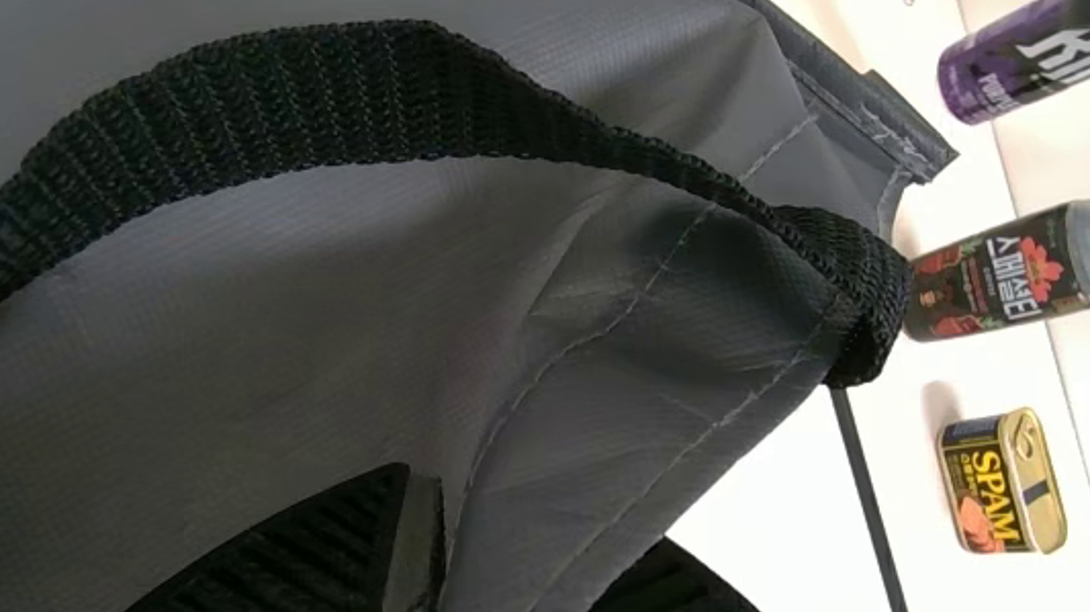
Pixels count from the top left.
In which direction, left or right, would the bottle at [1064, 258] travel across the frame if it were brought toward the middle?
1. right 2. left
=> 2.
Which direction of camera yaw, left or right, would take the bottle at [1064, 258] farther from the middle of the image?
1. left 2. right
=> 1.
